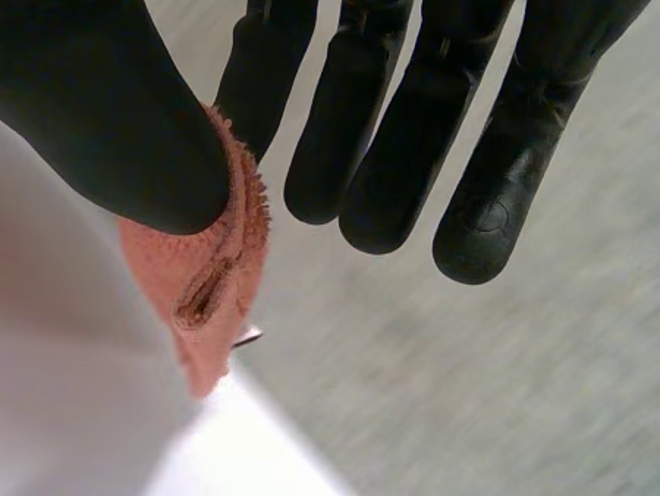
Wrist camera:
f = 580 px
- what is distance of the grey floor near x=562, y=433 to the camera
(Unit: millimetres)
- Approximately 579 mm.
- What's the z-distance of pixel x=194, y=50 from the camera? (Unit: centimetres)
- About 62.0 cm.
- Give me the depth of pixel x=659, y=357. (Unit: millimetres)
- Close to 552 mm.
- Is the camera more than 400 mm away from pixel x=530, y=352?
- Yep
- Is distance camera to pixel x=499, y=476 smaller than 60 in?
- Yep
